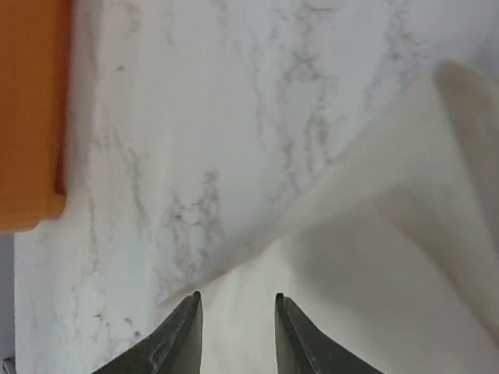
Input: Test item: indicate whether the cream cloth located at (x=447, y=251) is located left or right of the gripper.
Output: Right, that's it.
Input: How far forward along the gripper's pointing direction does the cream cloth sit relative to the gripper's fingertips?
Output: Something like 0.036 metres.
